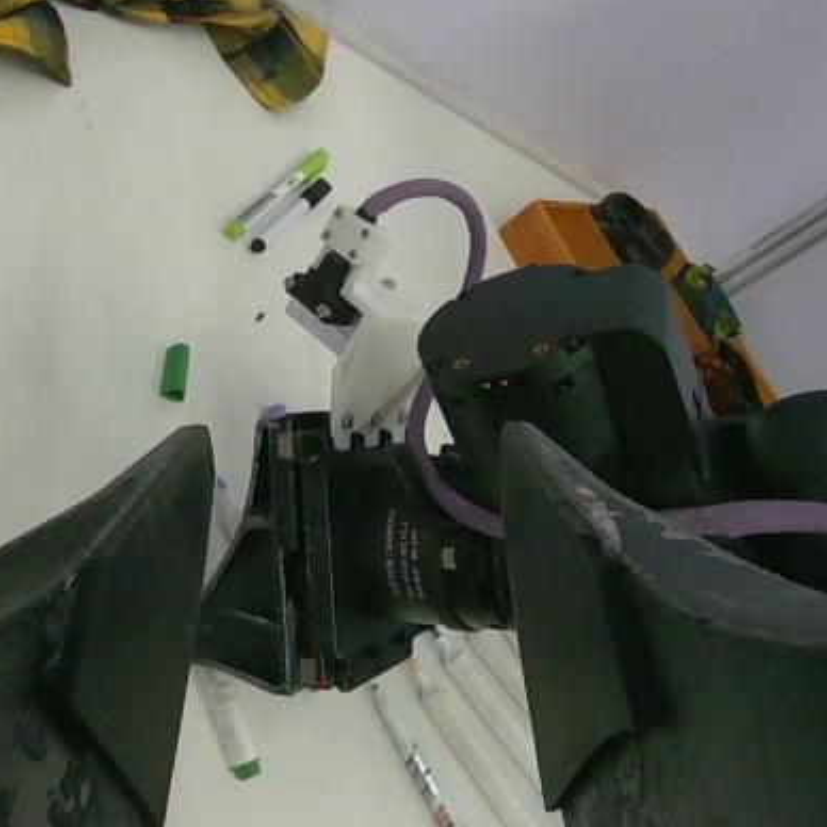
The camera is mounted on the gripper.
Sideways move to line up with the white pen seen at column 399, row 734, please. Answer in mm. 19 mm right
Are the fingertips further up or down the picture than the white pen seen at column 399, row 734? Up
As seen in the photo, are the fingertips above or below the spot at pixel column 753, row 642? Above
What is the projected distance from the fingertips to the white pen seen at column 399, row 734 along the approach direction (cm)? Approximately 2.7 cm
